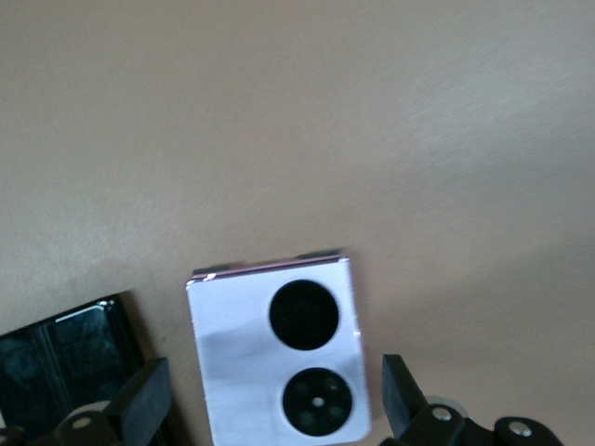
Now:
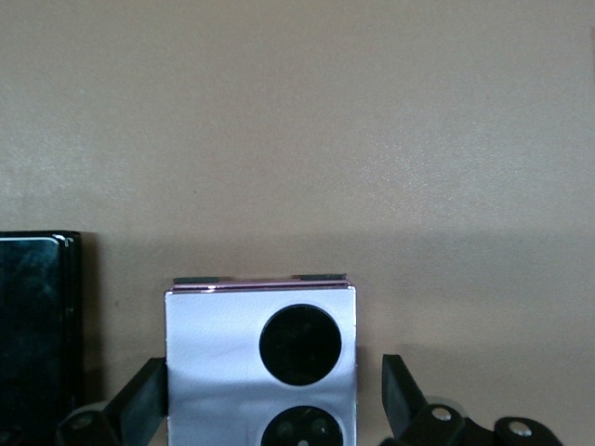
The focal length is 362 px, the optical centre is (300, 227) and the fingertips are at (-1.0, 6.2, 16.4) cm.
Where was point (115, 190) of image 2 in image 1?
[131, 252]
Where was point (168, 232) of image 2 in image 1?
[182, 271]
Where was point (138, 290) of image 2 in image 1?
[176, 324]
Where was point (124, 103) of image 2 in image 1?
[113, 181]
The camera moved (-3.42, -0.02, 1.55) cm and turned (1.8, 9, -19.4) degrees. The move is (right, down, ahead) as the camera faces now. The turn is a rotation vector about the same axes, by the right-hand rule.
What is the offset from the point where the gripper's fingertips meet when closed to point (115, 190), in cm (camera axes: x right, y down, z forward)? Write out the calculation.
Same point in image 1: (131, 252)
Lens distortion: small
With the camera's turn undone = (131, 252) rotated by (-1.8, -9, 19.4) degrees = (56, 193)
Disparity in x = 56 - 115 = -59 px
Pixels from centre = 56 - 300 = -244 px
Depth = (focal length * move right - pixels from centre * move ahead) / disparity = (362 * (-3.42) - (-244) * 1.55) / (-59) = (-1238.04 - (-378.2)) / (-59) = -859.84 / (-59) = 14.6 cm
Right of the camera = (x - centre x) * depth / focal length = (115 - 300) * 14.6 / 362 = -7.5 cm
Down from the camera = (y - centre y) * depth / focal length = (190 - 227) * 14.6 / 362 = -1.5 cm
From the fingertips = (right, down, depth) - fingertips = (-7.5, -1.5, 14.6) - (-1.0, 6.2, 16.4) = (-6.5, -7.7, -1.8) cm
Between the fingers? no
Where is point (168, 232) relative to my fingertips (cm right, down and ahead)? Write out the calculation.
Same point in image 1: (182, 271)
Lens distortion: small
With the camera's turn undone = (182, 271) rotated by (-1.8, -9, 19.4) degrees = (105, 231)
Disparity in x = 105 - 168 = -63 px
Pixels from centre = 105 - 300 = -195 px
Depth = (focal length * move right - pixels from centre * move ahead) / disparity = (362 * (-3.42) - (-195) * 1.55) / (-63) = (-1238.04 - (-302.25)) / (-63) = -935.79 / (-63) = 14.9 cm
Right of the camera = (x - centre x) * depth / focal length = (168 - 300) * 14.9 / 362 = -5.4 cm
Down from the camera = (y - centre y) * depth / focal length = (232 - 227) * 14.9 / 362 = 0.2 cm
From the fingertips = (right, down, depth) - fingertips = (-5.4, 0.2, 14.9) - (-1.0, 6.2, 16.4) = (-4.4, -6.0, -1.5) cm
Between the fingers? no
